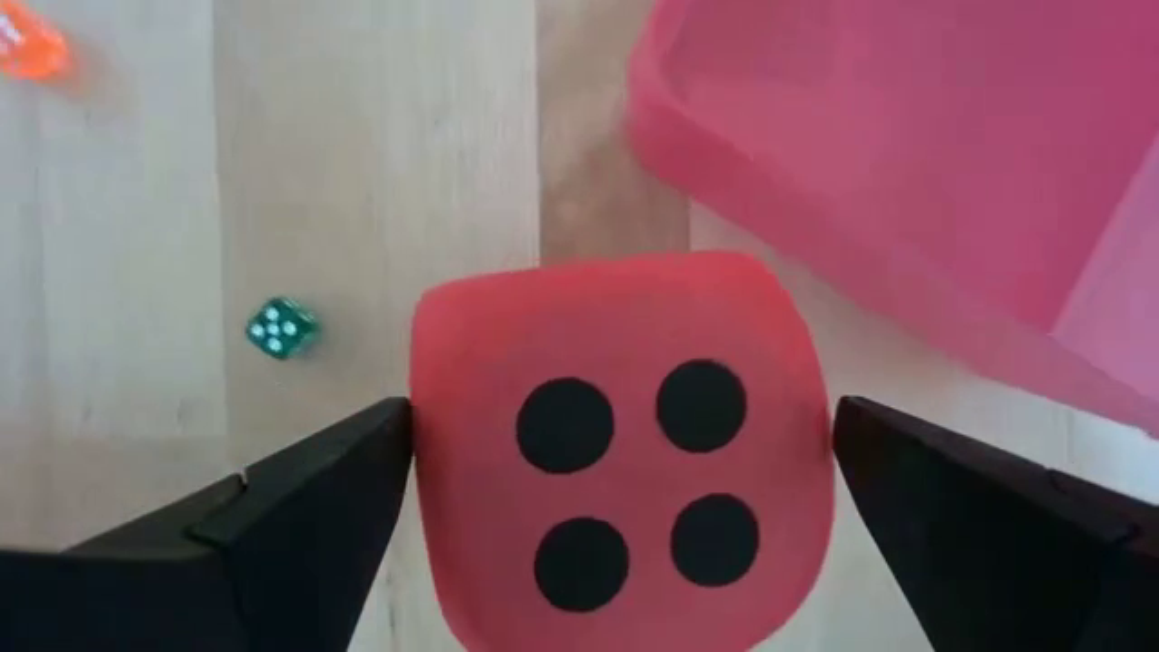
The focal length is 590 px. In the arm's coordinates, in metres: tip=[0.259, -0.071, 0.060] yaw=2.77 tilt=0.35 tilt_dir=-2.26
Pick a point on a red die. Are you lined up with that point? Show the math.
Red die: pixel (620, 441)
Where the gripper would land: (633, 424)
Offset right in the picture ≈ -0.005 m
Offset up in the picture ≈ -0.001 m
Picture right, in the arm's axes = (cos(yaw), sin(yaw)) = (cos(2.77), sin(2.77)) = (-0.932, 0.363)
Picture up, in the arm's axes = (-sin(yaw), cos(yaw)) = (-0.363, -0.932)
Move = offset right × picture right + offset up × picture up = -0.005 × (-0.932, 0.363) + (-0.001) × (-0.363, -0.932) = (0.005, -0.001) m
New position = tip + move = (0.259, -0.071) + (0.005, -0.001) = (0.264, -0.072) m
Length of the move = √(0.005² + (-0.001)²) = 0.005 m
Lined up (within 0.02 m)? 0.005 < 0.02, so yes
